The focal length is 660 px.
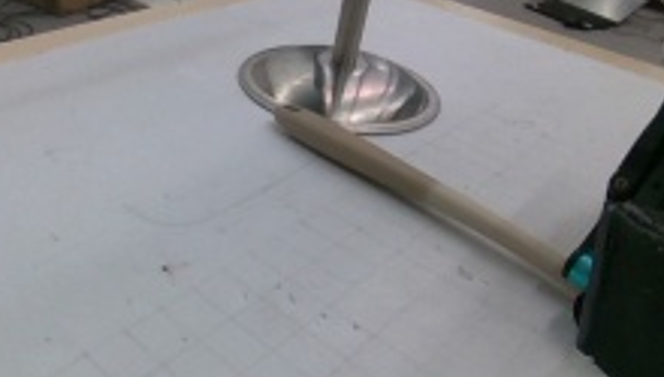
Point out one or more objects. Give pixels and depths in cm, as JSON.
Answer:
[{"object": "steel stand", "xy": [342, 88], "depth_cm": 48.7}]

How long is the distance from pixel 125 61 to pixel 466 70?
0.953 ft

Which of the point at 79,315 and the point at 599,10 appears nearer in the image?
the point at 79,315

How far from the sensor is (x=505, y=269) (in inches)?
13.70

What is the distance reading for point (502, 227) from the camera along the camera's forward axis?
1.170 ft

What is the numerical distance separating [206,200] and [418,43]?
34.6 cm

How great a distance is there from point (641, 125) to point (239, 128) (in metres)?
0.321

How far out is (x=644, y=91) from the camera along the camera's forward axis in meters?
0.625

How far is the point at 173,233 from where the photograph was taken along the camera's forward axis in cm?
31.6

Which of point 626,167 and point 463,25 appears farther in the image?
point 463,25

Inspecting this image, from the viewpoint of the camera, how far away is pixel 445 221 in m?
0.376

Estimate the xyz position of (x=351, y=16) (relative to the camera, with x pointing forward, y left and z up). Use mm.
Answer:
(469, -12, 121)

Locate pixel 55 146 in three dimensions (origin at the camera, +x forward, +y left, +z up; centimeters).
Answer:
(36.3, 16.2, 2.5)

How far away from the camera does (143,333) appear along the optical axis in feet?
0.841

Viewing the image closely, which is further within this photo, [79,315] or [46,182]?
[46,182]

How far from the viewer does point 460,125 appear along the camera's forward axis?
49.0cm

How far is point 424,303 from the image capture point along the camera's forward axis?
312mm

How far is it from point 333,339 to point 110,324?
0.306 feet
